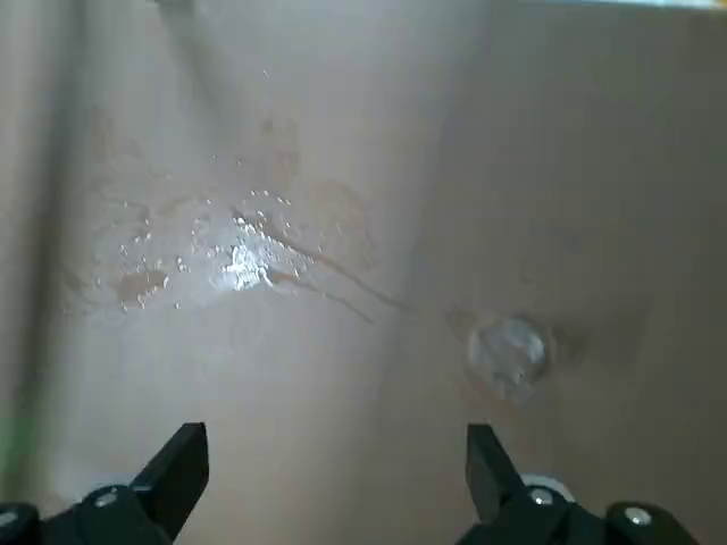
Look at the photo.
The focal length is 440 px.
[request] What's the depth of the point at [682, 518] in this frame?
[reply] Close to 0.486 m.
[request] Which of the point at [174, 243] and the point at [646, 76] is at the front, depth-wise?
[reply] The point at [646, 76] is the nearer one.
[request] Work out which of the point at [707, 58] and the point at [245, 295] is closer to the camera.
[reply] The point at [707, 58] is closer.
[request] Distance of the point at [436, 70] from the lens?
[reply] Roughly 0.536 m.
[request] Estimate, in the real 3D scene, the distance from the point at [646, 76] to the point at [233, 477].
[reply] Roughly 0.740 m in a straight line.
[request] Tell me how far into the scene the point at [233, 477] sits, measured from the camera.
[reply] Close to 0.648 m.
